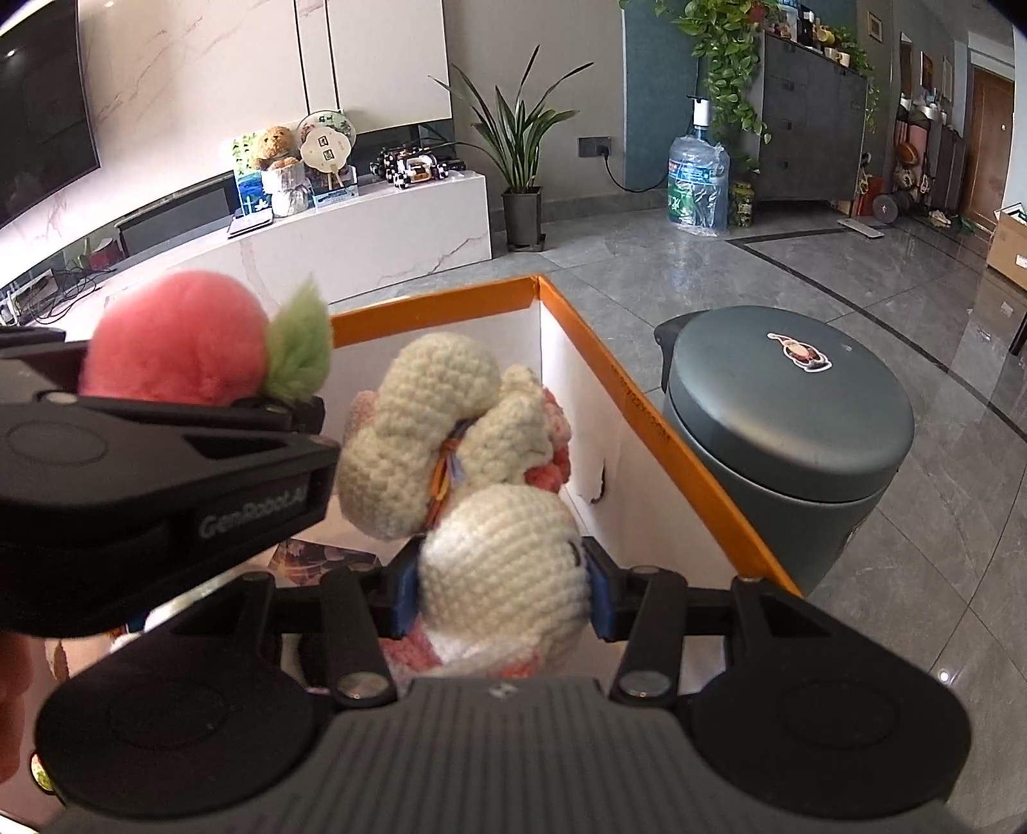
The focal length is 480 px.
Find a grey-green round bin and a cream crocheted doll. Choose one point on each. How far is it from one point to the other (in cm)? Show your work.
Grey-green round bin: at (789, 417), depth ~ 32.2 cm
Cream crocheted doll: at (500, 564), depth ~ 10.2 cm
Gap across the image ~ 22.2 cm
Depth gap = 32.2 - 10.2 = 22.0 cm
Total distance = sqrt(gap across the image**2 + depth gap**2) = sqrt(22.2**2 + 22.0**2) = 31.3 cm
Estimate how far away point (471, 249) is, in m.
1.566
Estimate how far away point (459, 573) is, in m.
0.104
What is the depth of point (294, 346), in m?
0.134
